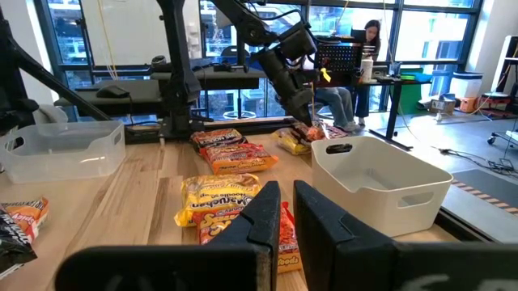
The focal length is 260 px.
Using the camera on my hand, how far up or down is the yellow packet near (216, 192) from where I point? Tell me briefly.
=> Target offset 5.6 inches down.
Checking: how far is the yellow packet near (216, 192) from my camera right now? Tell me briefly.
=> 15.1 inches.
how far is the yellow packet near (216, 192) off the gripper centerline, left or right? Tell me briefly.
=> Close to 3.2 inches left.
